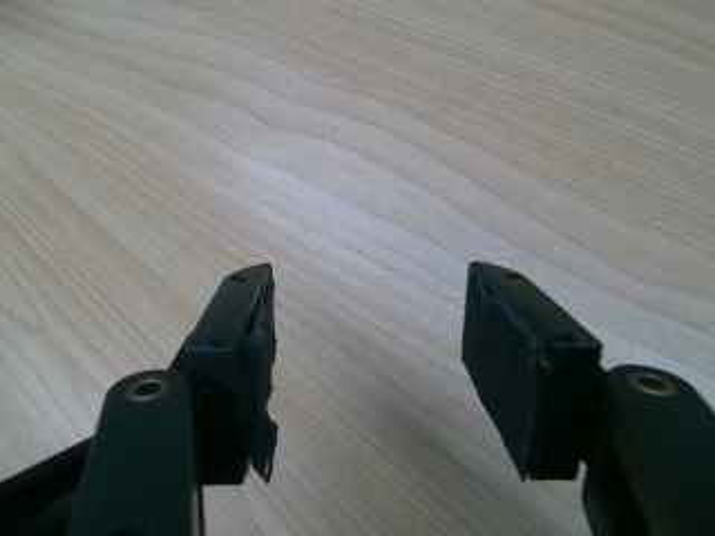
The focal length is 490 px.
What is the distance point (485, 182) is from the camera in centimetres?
16.6

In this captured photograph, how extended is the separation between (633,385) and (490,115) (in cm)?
13.1

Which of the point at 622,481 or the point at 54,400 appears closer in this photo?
the point at 622,481

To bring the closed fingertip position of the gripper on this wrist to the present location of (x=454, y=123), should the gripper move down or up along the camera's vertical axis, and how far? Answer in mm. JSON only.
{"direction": "up", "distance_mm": 59}

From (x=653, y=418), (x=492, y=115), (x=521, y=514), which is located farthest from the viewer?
(x=492, y=115)

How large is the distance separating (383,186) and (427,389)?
7.0 cm

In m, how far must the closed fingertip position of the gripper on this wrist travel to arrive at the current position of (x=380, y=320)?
0.035

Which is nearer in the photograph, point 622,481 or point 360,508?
point 622,481

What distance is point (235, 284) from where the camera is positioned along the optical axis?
9.1 centimetres

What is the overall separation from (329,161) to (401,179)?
27mm

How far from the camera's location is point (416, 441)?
0.131m

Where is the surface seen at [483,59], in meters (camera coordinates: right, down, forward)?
(0.049, -0.081, 0.191)

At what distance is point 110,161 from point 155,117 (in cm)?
2.6

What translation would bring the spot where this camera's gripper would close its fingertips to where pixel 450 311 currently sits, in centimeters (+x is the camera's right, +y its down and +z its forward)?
(2.5, 0.7, 3.4)

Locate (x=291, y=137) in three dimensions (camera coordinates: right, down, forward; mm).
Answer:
(-25, -49, 181)

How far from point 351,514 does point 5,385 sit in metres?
0.114

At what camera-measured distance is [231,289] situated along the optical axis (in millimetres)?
89

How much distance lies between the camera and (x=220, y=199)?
171 mm

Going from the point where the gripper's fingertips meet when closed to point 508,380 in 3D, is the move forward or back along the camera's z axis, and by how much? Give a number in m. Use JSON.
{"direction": "back", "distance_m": 0.031}

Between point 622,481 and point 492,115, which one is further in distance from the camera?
point 492,115

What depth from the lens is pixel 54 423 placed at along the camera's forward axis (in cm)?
13.8

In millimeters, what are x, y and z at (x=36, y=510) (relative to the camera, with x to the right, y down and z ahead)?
(-40, 31, 59)

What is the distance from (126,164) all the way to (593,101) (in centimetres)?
17.4

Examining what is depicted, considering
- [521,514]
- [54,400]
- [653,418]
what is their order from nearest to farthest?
[653,418]
[521,514]
[54,400]

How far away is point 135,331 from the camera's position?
0.150m

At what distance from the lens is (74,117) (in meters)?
0.196

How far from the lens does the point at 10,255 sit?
0.548 feet
